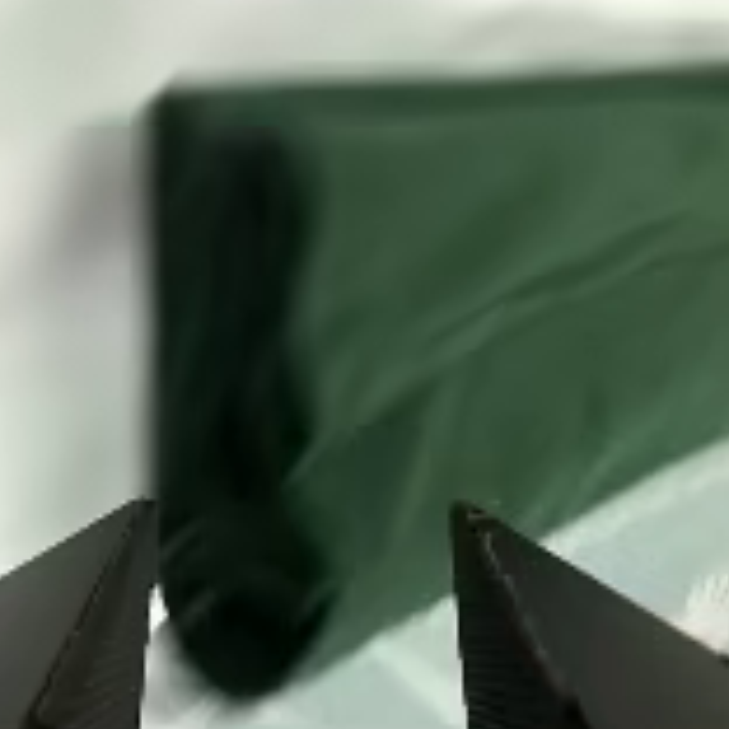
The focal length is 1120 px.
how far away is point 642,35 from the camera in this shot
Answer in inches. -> Its depth is about 12.9 inches.
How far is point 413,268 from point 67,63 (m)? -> Straight line: 0.108 metres.
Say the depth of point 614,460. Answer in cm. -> The camera is 38.6 centimetres from point 614,460.
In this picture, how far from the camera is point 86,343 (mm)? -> 203 millimetres, roughly.
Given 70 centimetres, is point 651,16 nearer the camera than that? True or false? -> true
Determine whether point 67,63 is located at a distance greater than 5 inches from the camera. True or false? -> true
